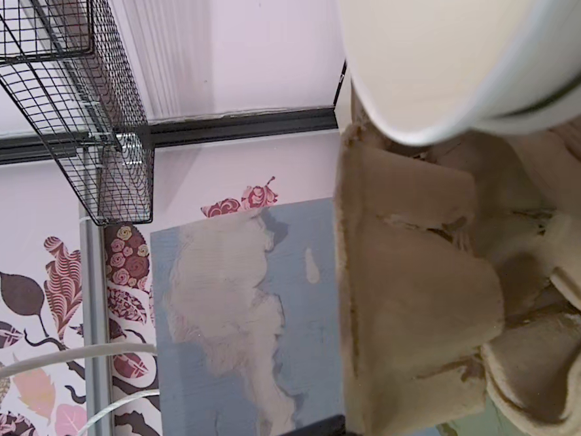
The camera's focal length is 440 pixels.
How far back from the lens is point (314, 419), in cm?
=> 21.9 cm.
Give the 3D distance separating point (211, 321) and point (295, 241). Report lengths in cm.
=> 6.9 cm.
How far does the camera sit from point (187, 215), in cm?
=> 79.0 cm.
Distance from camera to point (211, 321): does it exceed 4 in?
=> Yes.
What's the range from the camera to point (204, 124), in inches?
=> 32.5 in.
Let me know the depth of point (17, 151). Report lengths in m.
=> 0.774 m.
